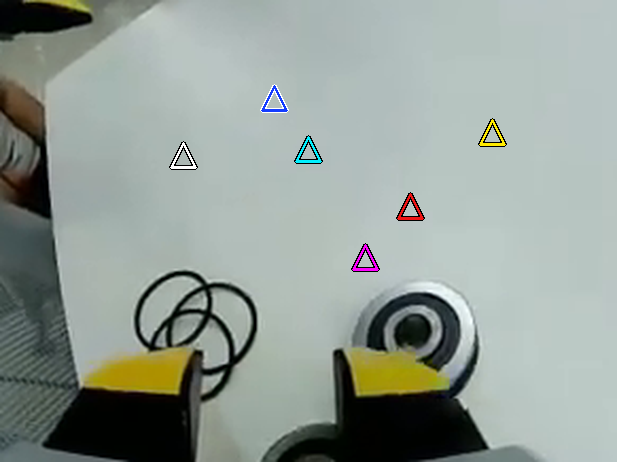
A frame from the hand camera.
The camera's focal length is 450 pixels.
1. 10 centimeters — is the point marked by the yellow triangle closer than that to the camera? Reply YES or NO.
NO
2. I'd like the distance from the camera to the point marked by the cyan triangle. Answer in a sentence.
The distance from the camera to the point marked by the cyan triangle is 24.3 centimeters.
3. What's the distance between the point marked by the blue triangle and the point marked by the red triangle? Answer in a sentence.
Measured point to point, the point marked by the blue triangle and the point marked by the red triangle are 13.1 centimeters apart.
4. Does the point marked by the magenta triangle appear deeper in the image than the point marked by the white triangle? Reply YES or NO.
NO
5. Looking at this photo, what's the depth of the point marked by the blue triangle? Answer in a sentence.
The distance from the camera to the point marked by the blue triangle is 28.2 centimeters.
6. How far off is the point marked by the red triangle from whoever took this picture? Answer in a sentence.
The distance between the lens and the point marked by the red triangle is 19.8 centimeters.
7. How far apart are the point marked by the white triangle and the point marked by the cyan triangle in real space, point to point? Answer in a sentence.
distance from the point marked by the white triangle to the point marked by the cyan triangle is roughly 8.9 centimeters
